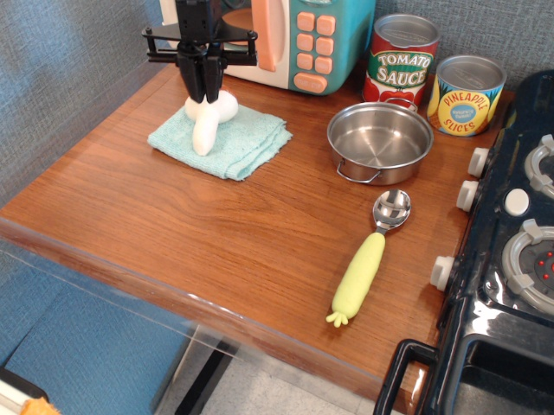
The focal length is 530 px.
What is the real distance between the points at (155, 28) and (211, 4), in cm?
6.3
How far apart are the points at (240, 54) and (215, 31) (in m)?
0.030
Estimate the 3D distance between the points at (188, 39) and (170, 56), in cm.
3.1
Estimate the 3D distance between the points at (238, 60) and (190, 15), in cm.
5.9
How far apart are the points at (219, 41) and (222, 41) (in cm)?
0.3
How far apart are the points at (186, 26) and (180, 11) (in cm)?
1.4
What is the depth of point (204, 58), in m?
0.481
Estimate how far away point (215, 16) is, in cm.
46.2
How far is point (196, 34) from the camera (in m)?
0.456
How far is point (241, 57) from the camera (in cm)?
47.6
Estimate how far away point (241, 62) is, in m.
0.481
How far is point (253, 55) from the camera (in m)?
0.475
